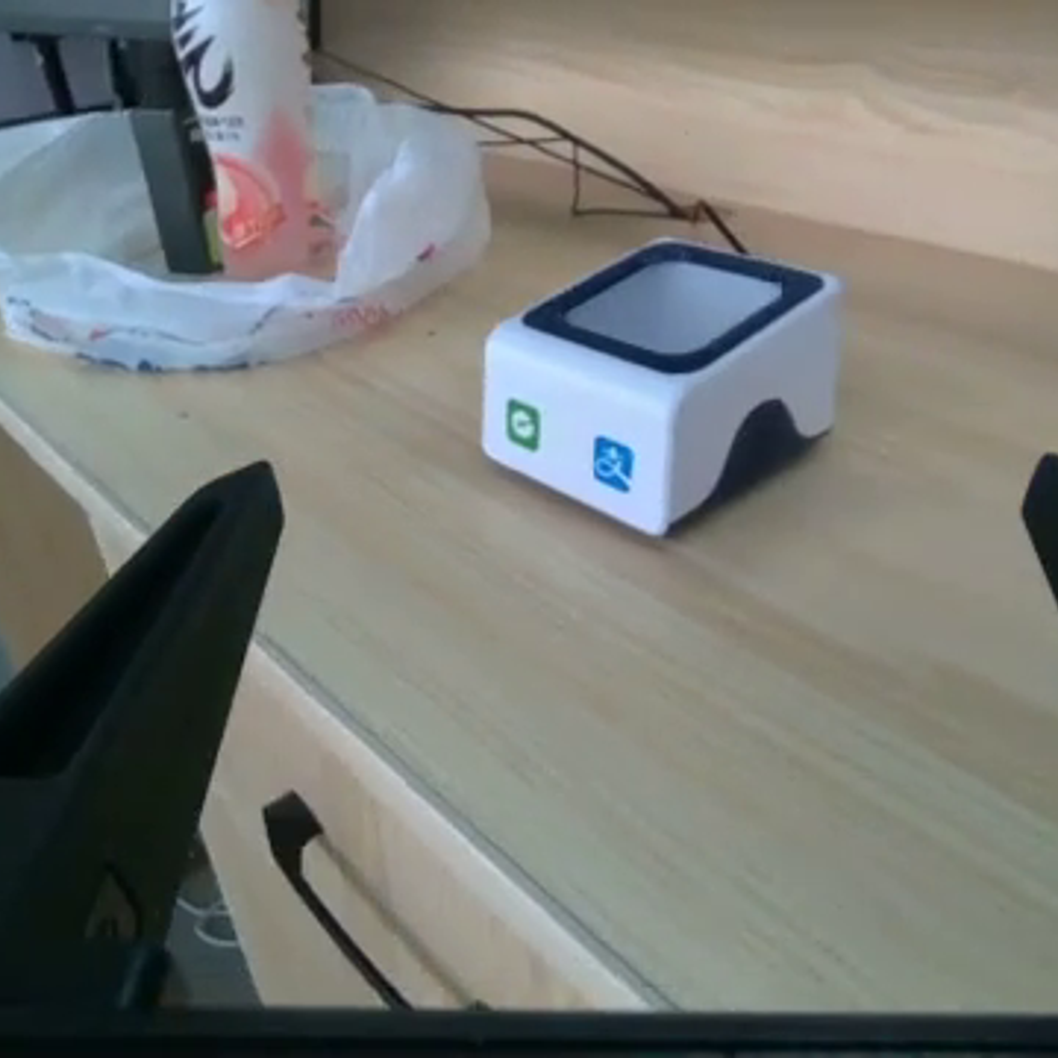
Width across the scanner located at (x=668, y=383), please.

The estimated width of the scanner located at (x=668, y=383) is 13.3 cm.

